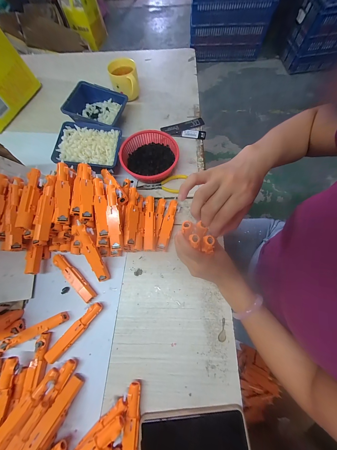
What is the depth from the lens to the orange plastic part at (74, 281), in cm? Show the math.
Opposite edges: (54, 255), (92, 299)
Physical size across the view: about 11.8 cm
Apparent size = sqrt((92 - 54)^2 + (299 - 255)^2) = 58 px
Focal length: about 170 px
Depth = focal length * physical size / apparent size = 170 * 11.8 / 58 = 34.6 cm
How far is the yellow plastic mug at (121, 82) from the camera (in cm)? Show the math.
Opposite edges: (119, 58), (130, 101)
Physical size across the view: about 12.7 cm
Apparent size = sqrt((130 - 119)^2 + (101 - 58)^2) = 44 px
Depth = focal length * physical size / apparent size = 170 * 12.7 / 44 = 49.1 cm
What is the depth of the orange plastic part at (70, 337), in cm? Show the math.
Opposite edges: (101, 303), (47, 362)
Physical size across the view: about 14.9 cm
Apparent size = sqrt((101 - 47)^2 + (362 - 303)^2) = 80 px
Depth = focal length * physical size / apparent size = 170 * 14.9 / 80 = 31.7 cm
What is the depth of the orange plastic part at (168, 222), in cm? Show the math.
Opposite edges: (174, 200), (160, 250)
Physical size across the view: about 11.8 cm
Apparent size = sqrt((174 - 160)^2 + (250 - 200)^2) = 52 px
Depth = focal length * physical size / apparent size = 170 * 11.8 / 52 = 38.6 cm
